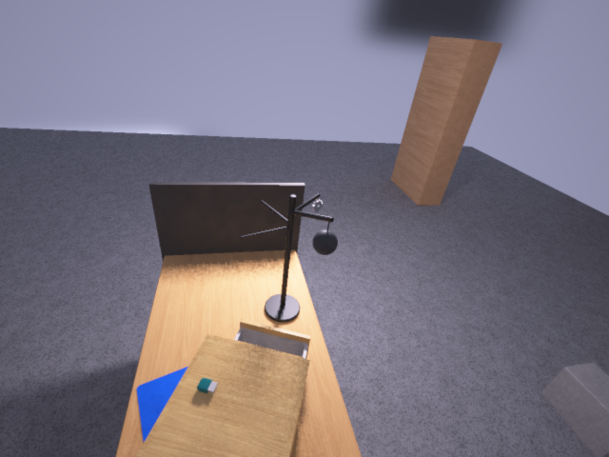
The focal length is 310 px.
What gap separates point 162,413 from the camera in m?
0.532

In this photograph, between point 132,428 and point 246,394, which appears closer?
point 246,394

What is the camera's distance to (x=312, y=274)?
2.218m

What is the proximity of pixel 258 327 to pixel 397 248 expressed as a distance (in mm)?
1987

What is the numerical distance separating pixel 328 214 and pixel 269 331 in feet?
7.159

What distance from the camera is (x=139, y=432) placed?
719 millimetres

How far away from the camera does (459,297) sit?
218.1 centimetres

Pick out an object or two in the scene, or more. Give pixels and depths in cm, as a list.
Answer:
- plug [206,386]: 57.0 cm
- ball [324,242]: 77.6 cm

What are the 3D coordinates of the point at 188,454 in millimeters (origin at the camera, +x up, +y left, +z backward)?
(-358, 183, -487)

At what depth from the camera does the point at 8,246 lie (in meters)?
2.128

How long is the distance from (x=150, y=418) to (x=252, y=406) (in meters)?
0.361

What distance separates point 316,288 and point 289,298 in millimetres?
1018

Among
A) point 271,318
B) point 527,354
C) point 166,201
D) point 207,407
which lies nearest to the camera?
point 207,407

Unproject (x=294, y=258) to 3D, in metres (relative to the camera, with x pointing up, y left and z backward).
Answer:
(-0.130, 0.043, -1.329)

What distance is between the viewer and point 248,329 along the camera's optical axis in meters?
0.876

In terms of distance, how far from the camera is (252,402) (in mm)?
565

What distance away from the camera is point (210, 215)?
1199mm
